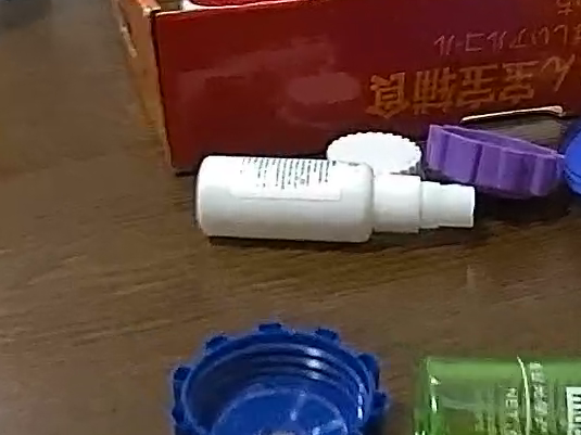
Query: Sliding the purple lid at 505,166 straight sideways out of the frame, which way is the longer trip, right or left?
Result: left
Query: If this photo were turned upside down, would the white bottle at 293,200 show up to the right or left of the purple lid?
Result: right
